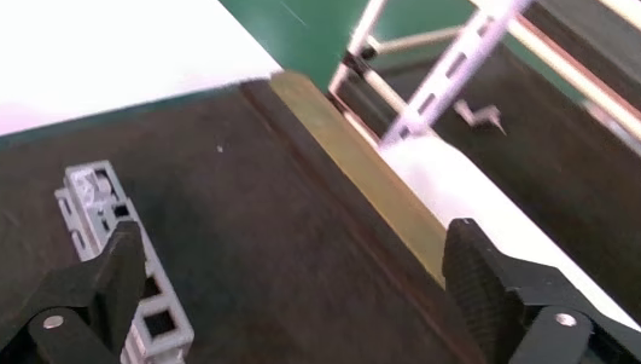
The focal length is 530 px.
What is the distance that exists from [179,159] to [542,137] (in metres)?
1.202

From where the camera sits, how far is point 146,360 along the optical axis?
0.788ft

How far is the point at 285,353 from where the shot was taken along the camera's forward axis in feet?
0.937

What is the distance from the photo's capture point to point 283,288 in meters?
0.312

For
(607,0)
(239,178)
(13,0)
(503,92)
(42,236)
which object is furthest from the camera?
(503,92)

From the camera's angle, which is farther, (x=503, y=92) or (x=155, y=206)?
(x=503, y=92)

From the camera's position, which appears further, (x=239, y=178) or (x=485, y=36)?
(x=485, y=36)

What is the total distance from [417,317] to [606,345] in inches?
9.34

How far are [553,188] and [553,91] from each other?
379 millimetres

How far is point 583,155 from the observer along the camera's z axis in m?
1.385

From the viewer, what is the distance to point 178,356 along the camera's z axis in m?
0.252

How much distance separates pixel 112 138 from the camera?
12.96 inches

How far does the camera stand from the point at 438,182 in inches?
20.08

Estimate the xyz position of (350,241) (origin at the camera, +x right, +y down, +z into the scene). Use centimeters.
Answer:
(1.9, 4.1, 35.9)

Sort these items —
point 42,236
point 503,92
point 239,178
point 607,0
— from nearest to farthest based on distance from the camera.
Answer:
point 42,236 → point 239,178 → point 607,0 → point 503,92

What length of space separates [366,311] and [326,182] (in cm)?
10.1

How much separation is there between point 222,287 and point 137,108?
143mm

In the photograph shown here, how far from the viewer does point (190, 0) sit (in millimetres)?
621

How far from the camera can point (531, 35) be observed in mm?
895

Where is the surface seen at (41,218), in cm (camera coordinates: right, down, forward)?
(-15.3, 2.0, 27.3)

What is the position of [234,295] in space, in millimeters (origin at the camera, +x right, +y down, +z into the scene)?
(-50, 65, 295)

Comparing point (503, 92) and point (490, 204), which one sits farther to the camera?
point (503, 92)

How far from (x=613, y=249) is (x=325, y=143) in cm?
104.6
